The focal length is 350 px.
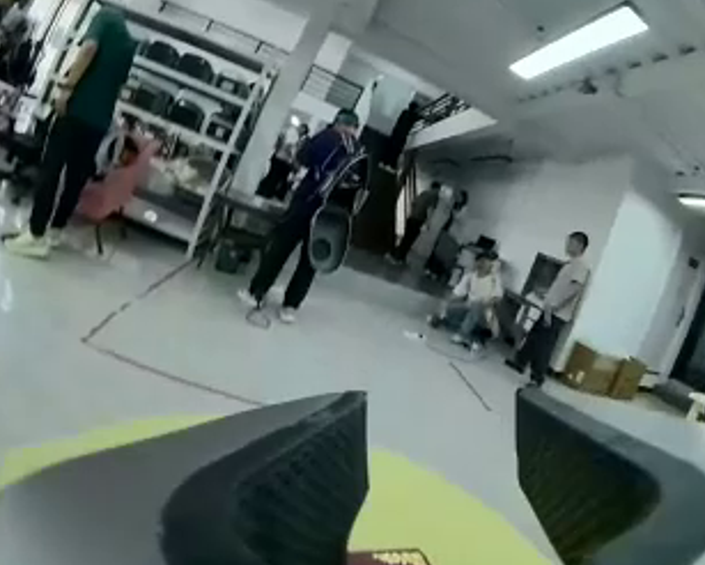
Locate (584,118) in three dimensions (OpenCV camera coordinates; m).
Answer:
(2.389, -1.712, 2.805)

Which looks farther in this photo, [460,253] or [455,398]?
[460,253]

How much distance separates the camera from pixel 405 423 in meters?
1.929

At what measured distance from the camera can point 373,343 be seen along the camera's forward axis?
2.901 m

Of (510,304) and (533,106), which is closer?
(533,106)

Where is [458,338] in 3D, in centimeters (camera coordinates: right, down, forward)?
(110.6, 62.8, 360.2)

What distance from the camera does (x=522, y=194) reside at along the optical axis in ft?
15.127

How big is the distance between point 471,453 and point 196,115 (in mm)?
3306

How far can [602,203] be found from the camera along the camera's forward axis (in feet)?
10.534

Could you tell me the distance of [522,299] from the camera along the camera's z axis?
3677 mm

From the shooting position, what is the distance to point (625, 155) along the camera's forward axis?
2.961 m

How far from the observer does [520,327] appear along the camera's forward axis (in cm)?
376.5

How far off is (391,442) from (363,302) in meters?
2.238

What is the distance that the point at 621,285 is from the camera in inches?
127.21

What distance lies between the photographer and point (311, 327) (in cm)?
275.6

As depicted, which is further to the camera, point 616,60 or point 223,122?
point 223,122

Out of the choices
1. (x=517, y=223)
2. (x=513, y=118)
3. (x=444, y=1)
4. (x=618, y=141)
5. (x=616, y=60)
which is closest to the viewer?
(x=616, y=60)

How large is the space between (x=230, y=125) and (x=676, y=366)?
654.1 centimetres

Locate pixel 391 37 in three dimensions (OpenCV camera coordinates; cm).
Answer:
(30.1, -260.3, 313.8)

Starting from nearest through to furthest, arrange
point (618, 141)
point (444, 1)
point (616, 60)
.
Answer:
point (616, 60)
point (444, 1)
point (618, 141)

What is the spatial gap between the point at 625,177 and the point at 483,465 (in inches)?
134.04

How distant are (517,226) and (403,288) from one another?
6.767 ft

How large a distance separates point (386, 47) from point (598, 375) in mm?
4307
